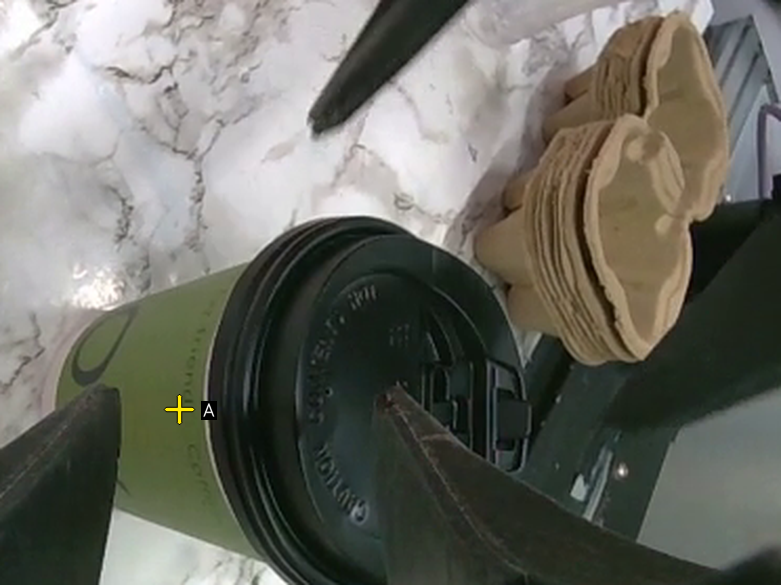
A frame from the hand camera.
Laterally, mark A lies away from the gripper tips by 1.5cm to the left.
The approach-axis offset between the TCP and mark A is 1.5cm.
